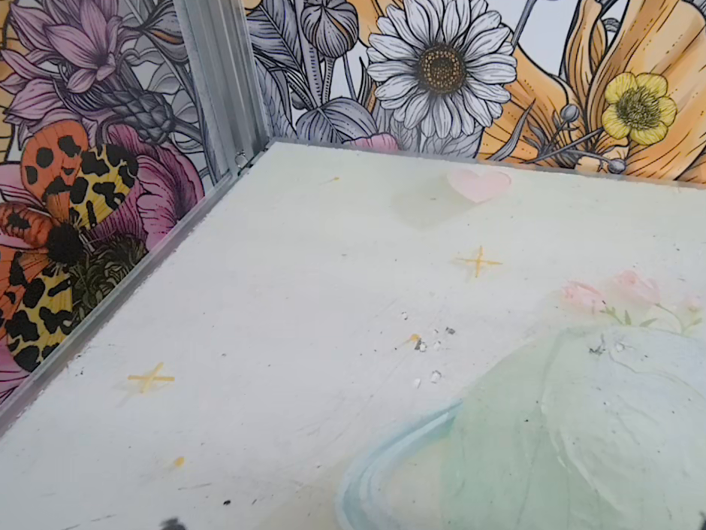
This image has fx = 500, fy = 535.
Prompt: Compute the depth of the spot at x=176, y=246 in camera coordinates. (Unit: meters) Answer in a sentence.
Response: In this image, the depth of the spot at x=176, y=246 is roughly 0.372 m.

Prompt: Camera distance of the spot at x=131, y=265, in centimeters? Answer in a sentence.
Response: In camera coordinates, the spot at x=131, y=265 has a depth of 43.2 cm.

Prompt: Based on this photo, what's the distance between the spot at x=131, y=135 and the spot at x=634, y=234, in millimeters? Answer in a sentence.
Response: The straight-line distance between the spot at x=131, y=135 and the spot at x=634, y=234 is 376 mm.

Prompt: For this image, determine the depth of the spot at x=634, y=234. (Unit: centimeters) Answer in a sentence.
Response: Seen from the camera, the spot at x=634, y=234 lies at a depth of 33.1 cm.

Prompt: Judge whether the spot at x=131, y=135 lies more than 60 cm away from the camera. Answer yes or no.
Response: No

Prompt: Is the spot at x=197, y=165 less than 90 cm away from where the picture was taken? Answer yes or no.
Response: Yes

